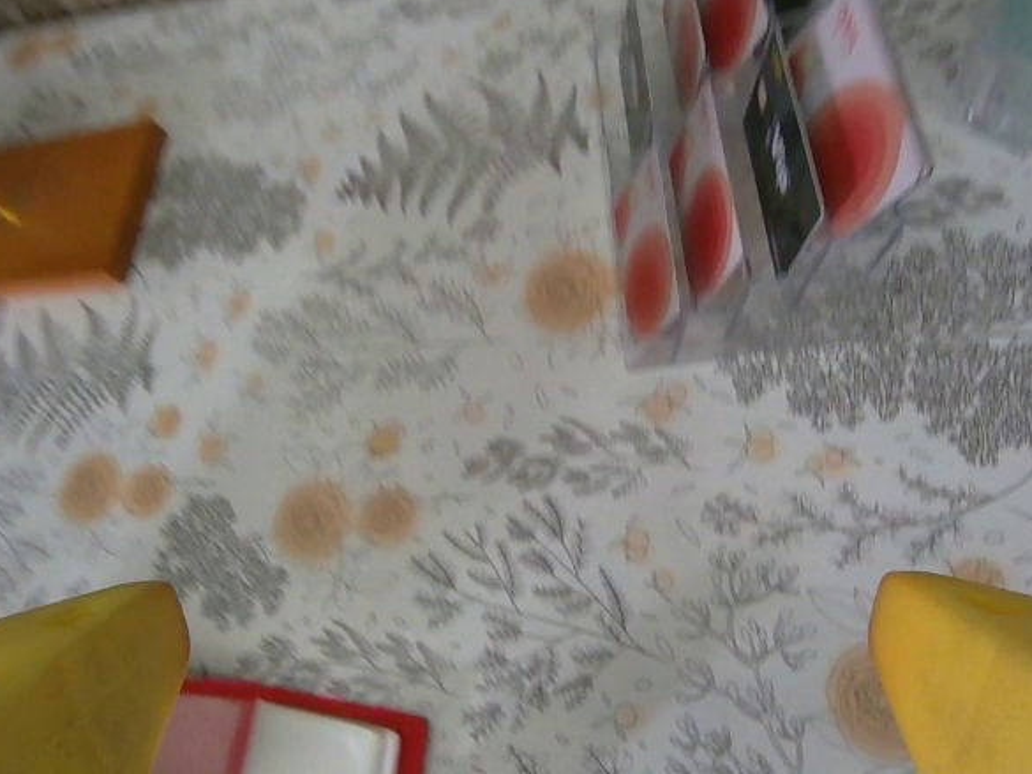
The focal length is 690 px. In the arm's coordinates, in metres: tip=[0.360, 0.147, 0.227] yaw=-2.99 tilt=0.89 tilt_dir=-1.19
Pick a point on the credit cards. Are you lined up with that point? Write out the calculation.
Credit cards: pixel (782, 168)
Spot straight below the gripper: (664, 641)
Offset right in the image ≈ 0.066 m
Offset up in the image ≈ 0.160 m
Image right, in the arm's axes = (cos(yaw), sin(yaw)) = (cos(-2.99), sin(-2.99)) = (-0.989, -0.151)
Image up, in the arm's axes = (-sin(yaw), cos(yaw)) = (0.151, -0.989)
Move = offset right * image right + offset up * image up = 0.066 * (-0.989, -0.151) + 0.160 * (0.151, -0.989) = (-0.041, -0.168) m
Target = tip + move = (0.360, 0.147) + (-0.041, -0.168) = (0.319, -0.021) m
Distance to move = sqrt((-0.041)^2 + (-0.168)^2) = 0.173 m
Lined up (within 0.02 m)? 0.173 >= 0.02, so no
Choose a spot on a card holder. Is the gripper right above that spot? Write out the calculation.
Card holder: pixel (286, 732)
Spot straight below the gripper: (664, 641)
Offset right in the image ≈ -0.171 m
Offset up in the image ≈ -0.035 m
Image right, in the arm's axes = (cos(yaw), sin(yaw)) = (cos(-2.99), sin(-2.99)) = (-0.989, -0.151)
Image up, in the arm's axes = (-sin(yaw), cos(yaw)) = (0.151, -0.989)
Move = offset right * image right + offset up * image up = -0.171 * (-0.989, -0.151) + (-0.035) * (0.151, -0.989) = (0.164, 0.060) m
Target = tip + move = (0.360, 0.147) + (0.164, 0.060) = (0.524, 0.207) m
Distance to move = sqrt(0.164^2 + 0.060^2) = 0.175 m
Lined up (within 0.02 m)? 0.175 >= 0.02, so no
